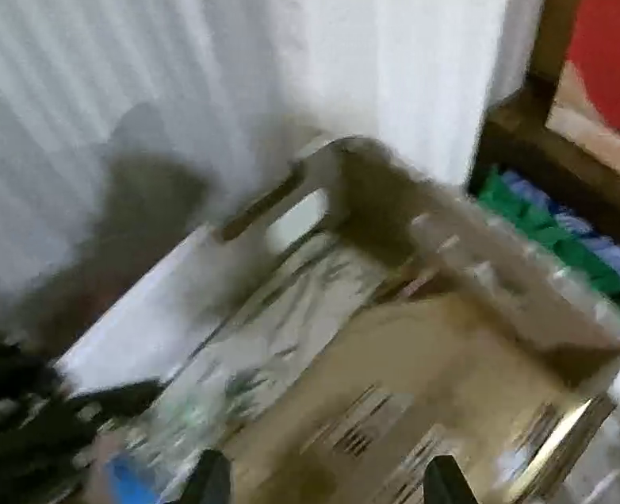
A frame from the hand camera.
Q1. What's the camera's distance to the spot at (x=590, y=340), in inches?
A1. Close to 7.0 inches.

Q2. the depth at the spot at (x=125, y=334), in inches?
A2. About 8.2 inches.

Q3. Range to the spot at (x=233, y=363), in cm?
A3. Its depth is about 23.8 centimetres.

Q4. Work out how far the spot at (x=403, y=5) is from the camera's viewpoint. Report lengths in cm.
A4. Roughly 32.9 centimetres.

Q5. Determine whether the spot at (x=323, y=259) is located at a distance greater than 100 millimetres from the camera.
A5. Yes.

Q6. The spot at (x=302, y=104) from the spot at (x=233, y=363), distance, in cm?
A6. Estimated: 20.1 centimetres.

